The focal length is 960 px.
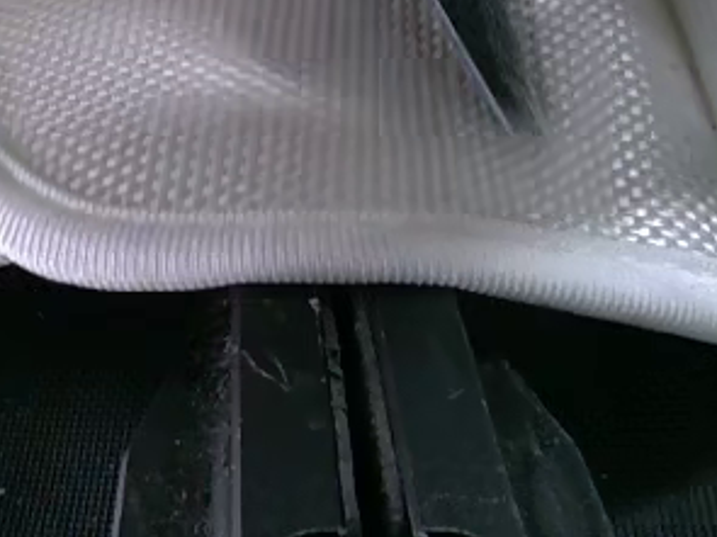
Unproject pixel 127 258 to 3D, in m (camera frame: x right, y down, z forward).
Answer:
(-0.019, -0.001, 0.079)

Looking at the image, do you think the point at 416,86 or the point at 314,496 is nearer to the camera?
the point at 314,496

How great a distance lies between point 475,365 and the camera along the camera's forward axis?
0.238 ft

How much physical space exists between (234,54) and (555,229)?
1.34 inches

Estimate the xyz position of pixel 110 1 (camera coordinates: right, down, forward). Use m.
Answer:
(-0.026, -0.028, 0.095)

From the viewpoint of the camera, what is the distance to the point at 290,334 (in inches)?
2.87

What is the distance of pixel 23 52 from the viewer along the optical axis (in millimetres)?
90

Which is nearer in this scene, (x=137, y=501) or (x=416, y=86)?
(x=137, y=501)

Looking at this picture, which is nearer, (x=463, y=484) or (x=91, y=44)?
(x=463, y=484)

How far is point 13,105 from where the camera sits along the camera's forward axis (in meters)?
0.086

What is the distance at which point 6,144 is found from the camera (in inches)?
3.31

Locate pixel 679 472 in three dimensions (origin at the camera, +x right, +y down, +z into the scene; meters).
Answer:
(0.029, 0.019, 0.095)

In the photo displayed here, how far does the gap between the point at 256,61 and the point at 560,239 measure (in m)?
0.032

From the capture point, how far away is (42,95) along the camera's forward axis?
8.7 centimetres

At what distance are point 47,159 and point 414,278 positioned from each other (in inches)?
1.35

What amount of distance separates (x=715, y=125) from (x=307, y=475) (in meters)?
0.052

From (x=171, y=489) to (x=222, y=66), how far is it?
0.043 metres

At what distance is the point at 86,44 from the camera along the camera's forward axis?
0.300ft

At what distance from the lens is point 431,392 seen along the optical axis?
0.069 m

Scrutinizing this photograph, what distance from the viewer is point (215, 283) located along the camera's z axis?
7.7cm

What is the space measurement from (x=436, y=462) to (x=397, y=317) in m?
0.014
